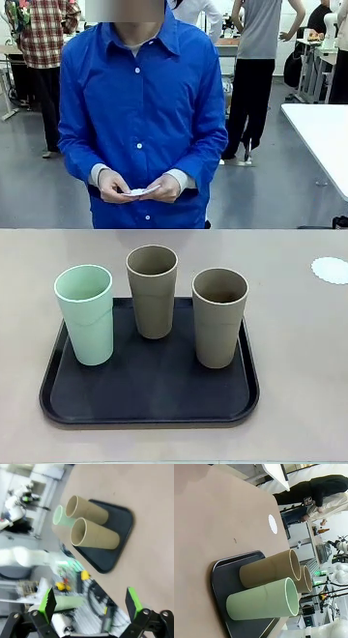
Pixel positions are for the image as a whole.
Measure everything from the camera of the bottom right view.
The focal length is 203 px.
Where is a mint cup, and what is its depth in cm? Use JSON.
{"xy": [264, 605], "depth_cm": 41.3}
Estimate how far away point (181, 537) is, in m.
0.359
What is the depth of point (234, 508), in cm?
61.8
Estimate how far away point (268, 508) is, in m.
0.990
